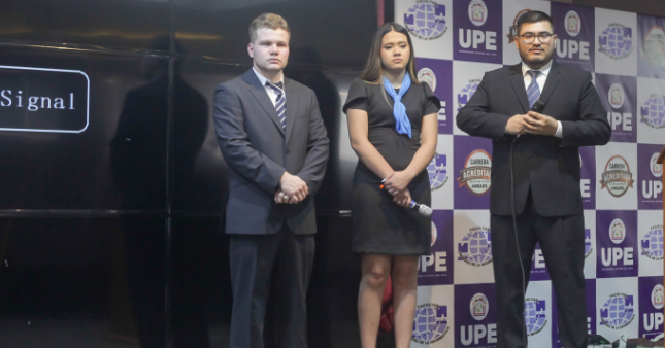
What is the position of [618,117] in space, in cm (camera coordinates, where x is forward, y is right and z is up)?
(496, 184, 37)

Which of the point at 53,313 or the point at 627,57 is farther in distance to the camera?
the point at 627,57

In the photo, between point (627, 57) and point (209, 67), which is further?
point (627, 57)

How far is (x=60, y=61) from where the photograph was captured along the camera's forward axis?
3683 mm

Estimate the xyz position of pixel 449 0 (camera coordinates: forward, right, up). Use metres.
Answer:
(4.52, 0.67, 1.00)

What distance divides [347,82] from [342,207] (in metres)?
0.67

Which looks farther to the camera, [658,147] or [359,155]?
[658,147]

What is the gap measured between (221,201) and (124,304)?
0.66 meters

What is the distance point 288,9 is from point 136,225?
1341 mm

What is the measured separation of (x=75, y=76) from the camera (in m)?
3.70

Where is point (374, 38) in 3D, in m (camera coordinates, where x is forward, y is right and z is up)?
(3.70, 0.20, 0.63)

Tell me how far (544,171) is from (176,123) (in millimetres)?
1759

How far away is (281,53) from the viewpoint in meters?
3.54

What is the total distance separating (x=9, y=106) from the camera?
359 centimetres

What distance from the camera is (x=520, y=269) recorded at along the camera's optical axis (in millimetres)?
3559

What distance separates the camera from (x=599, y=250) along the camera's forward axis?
15.8 ft

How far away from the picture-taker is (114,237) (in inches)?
147

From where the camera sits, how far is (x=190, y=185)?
388cm

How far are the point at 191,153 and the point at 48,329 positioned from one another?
3.35 ft

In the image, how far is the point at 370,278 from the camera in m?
3.60

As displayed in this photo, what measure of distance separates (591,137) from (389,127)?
0.93m
